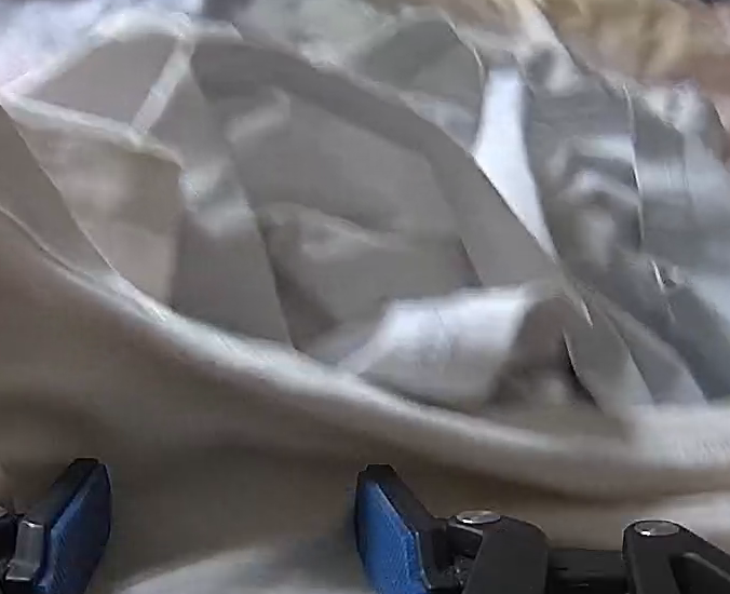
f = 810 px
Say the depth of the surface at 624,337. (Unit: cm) It's about 21.3 cm away.
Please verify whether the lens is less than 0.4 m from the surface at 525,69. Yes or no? Yes
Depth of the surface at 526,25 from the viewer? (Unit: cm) 45.7 cm or so.
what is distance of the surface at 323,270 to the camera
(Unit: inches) Roughly 7.5 in.
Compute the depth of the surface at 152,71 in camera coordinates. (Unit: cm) I'd say 20.7 cm.
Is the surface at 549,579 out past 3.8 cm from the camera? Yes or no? Yes
